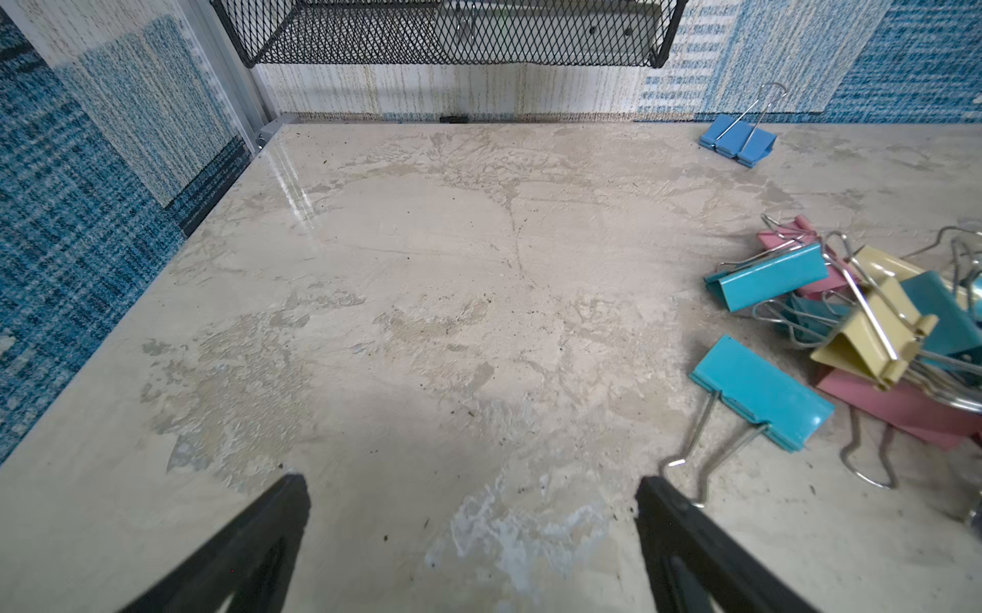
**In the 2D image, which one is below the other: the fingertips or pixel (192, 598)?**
Pixel (192, 598).

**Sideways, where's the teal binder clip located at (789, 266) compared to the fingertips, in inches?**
6.9 inches to the right.

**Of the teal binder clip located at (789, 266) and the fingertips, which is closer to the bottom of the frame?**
The fingertips.

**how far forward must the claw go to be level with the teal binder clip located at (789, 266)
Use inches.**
4.5 inches.

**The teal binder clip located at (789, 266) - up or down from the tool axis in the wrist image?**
Up.

